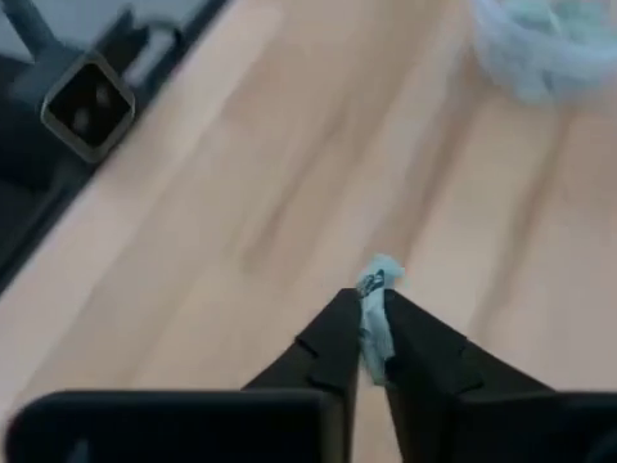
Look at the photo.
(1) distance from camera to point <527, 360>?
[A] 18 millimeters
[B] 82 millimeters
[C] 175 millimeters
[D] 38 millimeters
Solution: [C]
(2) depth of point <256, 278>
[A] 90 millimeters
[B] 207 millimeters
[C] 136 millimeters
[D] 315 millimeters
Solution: [B]
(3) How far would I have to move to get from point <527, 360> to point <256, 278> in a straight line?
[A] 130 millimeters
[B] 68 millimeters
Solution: [A]
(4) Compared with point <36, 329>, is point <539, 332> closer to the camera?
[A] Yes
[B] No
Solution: [A]
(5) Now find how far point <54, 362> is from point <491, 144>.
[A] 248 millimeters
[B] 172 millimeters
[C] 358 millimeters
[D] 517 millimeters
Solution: [A]
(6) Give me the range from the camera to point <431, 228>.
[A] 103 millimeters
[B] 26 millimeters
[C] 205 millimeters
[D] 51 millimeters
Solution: [C]
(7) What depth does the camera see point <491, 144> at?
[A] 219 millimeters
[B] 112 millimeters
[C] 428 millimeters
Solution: [A]
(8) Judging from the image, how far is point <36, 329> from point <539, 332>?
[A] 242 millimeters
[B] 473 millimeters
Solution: [A]
